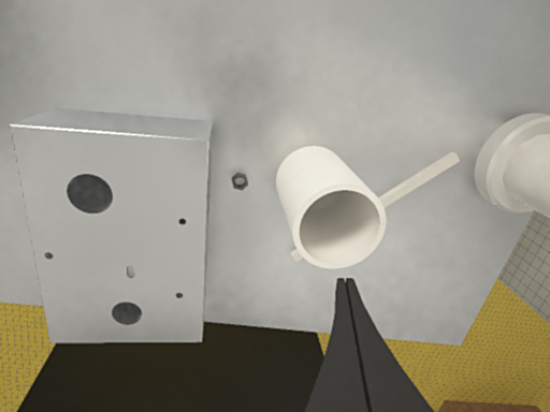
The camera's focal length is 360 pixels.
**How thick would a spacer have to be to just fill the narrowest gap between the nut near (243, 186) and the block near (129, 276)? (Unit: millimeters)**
18 mm

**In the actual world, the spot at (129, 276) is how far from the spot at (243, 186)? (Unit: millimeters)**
114 mm

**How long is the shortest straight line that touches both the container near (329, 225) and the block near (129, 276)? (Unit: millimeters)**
57 mm

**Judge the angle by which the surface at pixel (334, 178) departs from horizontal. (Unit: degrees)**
90°

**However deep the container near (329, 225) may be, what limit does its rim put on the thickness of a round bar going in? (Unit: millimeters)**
55 mm

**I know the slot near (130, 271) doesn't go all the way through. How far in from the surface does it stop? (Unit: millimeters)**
3 mm

